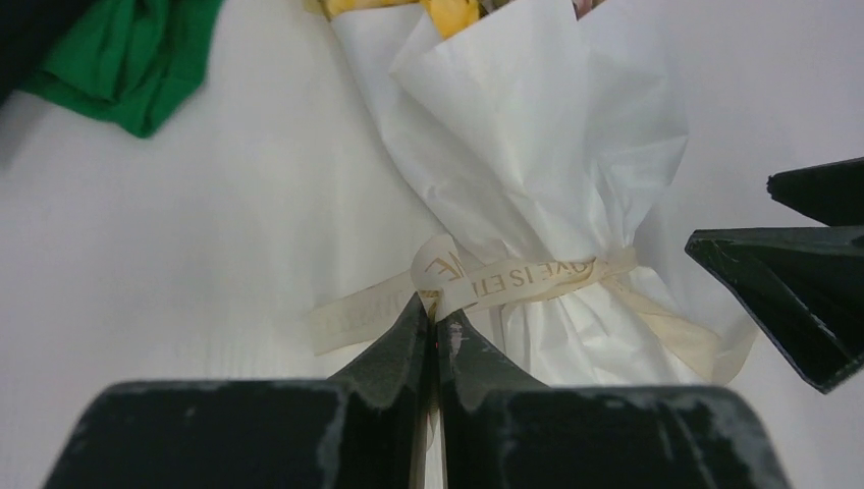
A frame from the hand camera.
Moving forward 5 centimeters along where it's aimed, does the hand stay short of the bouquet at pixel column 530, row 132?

yes

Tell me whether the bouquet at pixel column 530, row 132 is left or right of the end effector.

right

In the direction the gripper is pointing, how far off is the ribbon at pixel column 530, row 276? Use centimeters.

about 5.7 centimeters

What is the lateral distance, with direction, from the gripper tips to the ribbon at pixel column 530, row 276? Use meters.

right: 0.052 meters

